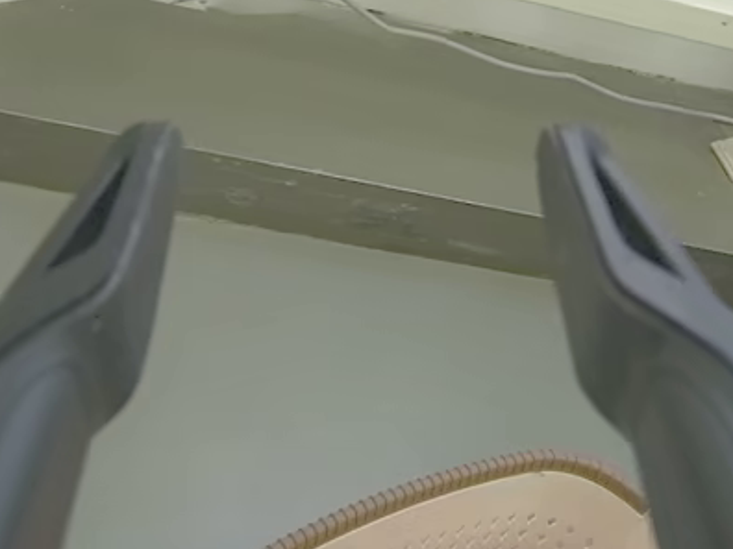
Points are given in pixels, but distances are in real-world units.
I'd like to know the distance between pixel (696, 76) and pixel (439, 12). 14 inches.
Which is at less depth: pixel (696, 76) or pixel (439, 313)? Pixel (439, 313).
Pixel (709, 346) — depth? 3 inches.
Can you tell me which is farther away, pixel (576, 477) or pixel (378, 398)? Pixel (378, 398).
From this vantage point, how far off is pixel (87, 315)? 3 inches.
Give the depth of pixel (439, 12) relative to the camera. 43 inches.
